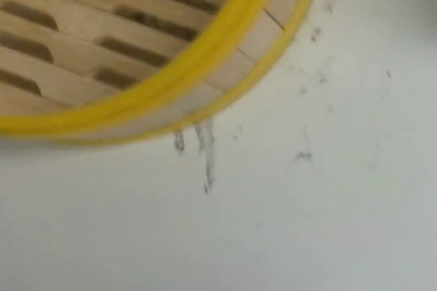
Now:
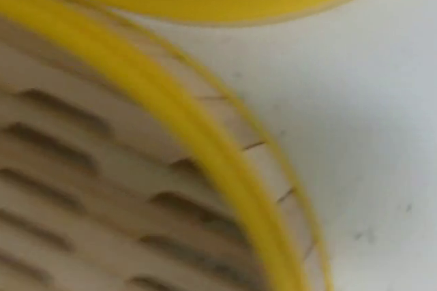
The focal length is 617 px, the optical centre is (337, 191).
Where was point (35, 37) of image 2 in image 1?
out of view
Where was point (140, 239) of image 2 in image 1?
out of view
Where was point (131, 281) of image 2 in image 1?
out of view
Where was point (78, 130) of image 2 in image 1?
out of view
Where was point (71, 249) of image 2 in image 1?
out of view
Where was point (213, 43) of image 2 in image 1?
out of view
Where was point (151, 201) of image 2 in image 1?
out of view
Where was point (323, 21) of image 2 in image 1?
out of view
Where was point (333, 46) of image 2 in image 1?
out of view
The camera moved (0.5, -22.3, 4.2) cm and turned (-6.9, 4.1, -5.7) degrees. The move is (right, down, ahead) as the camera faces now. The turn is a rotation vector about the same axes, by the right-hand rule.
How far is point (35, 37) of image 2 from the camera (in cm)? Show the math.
In image 1: out of view, so can't triangulate
Depth by eye: about 17.3 cm
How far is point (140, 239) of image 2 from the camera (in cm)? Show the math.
In image 1: out of view, so can't triangulate
Depth by eye: about 19.5 cm
